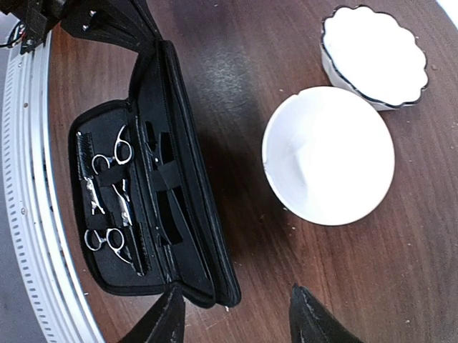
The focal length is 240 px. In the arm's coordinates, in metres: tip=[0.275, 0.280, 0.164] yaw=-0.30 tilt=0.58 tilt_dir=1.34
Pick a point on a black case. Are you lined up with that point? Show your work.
Black case: at (175, 169)
Where the gripper would land: (243, 247)
Offset right in the picture: about -0.043 m
Offset up in the picture: about 0.067 m
Picture right, in the arm's axes = (cos(yaw), sin(yaw)) = (cos(-0.30), sin(-0.30)) = (0.955, -0.296)
Picture up, in the arm's axes = (-sin(yaw), cos(yaw)) = (0.296, 0.955)
Move = offset right * picture right + offset up * picture up = -0.043 * (0.955, -0.296) + 0.067 * (0.296, 0.955) = (-0.021, 0.077) m
Goal = tip + move = (0.275, 0.280) + (-0.021, 0.077) = (0.254, 0.357) m
Distance to move = sqrt((-0.021)^2 + 0.077^2) = 0.080 m
Lined up (within 0.02 m)? 0.080 >= 0.02, so no
